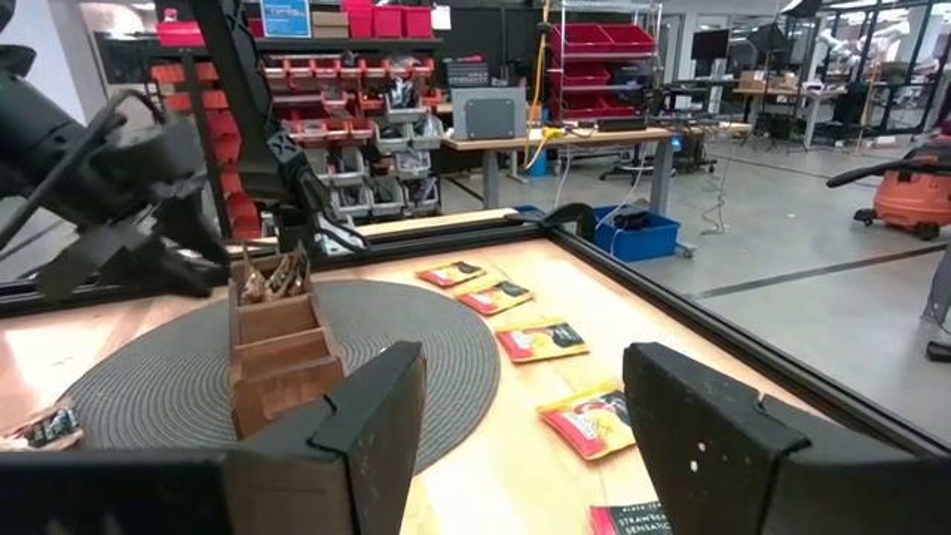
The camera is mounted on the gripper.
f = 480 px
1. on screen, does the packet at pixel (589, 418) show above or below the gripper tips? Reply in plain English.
The packet at pixel (589, 418) appears below the gripper tips in the 2D image.
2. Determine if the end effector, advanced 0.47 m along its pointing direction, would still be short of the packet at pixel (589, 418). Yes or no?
No.
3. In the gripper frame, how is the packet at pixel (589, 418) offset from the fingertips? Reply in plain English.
The TCP reaches the packet at pixel (589, 418) after a tool-frame translation of 0.072 m right, 0.176 m down and 0.202 m forward.
